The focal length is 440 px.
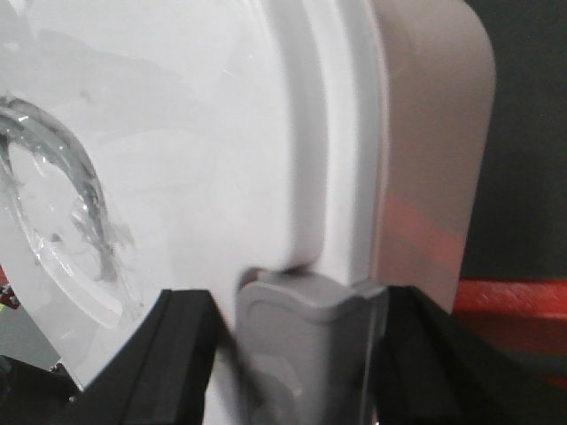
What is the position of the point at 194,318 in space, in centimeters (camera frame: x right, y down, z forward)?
(-1.9, 2.5, 9.2)

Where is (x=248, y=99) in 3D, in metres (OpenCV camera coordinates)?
(-0.006, -0.018, 0.078)

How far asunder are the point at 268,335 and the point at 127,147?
0.205 feet

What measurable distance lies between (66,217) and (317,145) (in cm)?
12.2

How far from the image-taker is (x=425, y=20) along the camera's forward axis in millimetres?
81

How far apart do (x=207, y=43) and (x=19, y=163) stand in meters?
0.128

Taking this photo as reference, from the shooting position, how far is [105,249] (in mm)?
154

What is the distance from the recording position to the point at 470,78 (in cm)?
8.7

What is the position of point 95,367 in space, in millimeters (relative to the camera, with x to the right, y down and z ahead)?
(-97, 87, 227)

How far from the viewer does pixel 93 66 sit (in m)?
0.110

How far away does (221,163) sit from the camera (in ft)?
0.297

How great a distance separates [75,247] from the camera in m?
0.171

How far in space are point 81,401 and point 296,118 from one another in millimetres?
57

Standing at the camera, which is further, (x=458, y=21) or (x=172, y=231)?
(x=172, y=231)

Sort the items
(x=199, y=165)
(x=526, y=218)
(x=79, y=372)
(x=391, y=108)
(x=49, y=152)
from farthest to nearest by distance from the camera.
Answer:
(x=526, y=218), (x=79, y=372), (x=49, y=152), (x=199, y=165), (x=391, y=108)

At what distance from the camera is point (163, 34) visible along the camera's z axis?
0.087 metres

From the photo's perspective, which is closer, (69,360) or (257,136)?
(257,136)

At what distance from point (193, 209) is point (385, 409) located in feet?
0.195

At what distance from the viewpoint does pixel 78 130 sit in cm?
13.0

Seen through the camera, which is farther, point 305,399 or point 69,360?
point 69,360

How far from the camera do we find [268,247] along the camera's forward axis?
8.6cm

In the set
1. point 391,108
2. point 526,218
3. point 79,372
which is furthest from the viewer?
point 526,218

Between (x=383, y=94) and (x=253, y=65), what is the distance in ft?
0.074
